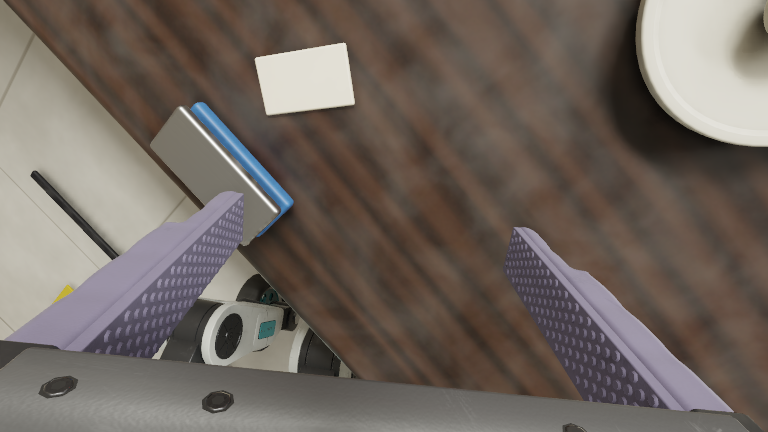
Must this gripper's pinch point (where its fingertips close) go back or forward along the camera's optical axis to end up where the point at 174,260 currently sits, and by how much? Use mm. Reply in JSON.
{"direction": "back", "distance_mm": 77}

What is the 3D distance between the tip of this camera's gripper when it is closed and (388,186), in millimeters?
67

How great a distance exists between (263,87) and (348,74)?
0.057 metres

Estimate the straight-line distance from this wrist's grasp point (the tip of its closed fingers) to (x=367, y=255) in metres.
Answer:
0.084

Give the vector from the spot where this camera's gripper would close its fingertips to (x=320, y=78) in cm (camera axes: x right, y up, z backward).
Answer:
(-3.5, 9.0, -4.6)

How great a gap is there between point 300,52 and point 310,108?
0.032m

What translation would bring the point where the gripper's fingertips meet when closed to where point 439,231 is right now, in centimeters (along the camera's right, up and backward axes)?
(3.8, -0.1, -6.2)

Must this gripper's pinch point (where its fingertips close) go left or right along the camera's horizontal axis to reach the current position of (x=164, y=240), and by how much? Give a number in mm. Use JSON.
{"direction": "left", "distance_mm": 69}

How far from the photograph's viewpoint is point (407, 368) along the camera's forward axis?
0.313 m

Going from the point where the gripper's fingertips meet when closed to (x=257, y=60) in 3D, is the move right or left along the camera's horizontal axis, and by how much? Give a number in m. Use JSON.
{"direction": "left", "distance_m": 0.074}

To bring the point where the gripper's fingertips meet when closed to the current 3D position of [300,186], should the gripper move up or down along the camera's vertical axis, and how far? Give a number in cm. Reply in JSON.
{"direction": "up", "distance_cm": 2.8}

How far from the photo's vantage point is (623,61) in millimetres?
215

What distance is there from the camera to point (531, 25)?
0.220 meters

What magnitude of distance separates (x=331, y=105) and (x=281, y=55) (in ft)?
0.137

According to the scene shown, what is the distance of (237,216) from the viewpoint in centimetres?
19.3

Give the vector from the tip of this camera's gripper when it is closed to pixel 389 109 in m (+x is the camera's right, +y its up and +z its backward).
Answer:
(0.006, 0.071, -0.045)

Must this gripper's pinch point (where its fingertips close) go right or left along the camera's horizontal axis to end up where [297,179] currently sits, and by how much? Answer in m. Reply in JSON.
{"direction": "left", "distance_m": 0.055}

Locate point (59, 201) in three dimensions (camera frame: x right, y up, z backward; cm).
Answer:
(-101.3, 4.5, -133.6)

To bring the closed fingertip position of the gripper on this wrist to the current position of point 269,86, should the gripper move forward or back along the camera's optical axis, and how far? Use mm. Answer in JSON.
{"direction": "forward", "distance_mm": 56}

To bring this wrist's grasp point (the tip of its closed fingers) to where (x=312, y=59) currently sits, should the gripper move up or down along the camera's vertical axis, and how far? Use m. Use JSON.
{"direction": "up", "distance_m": 0.100}
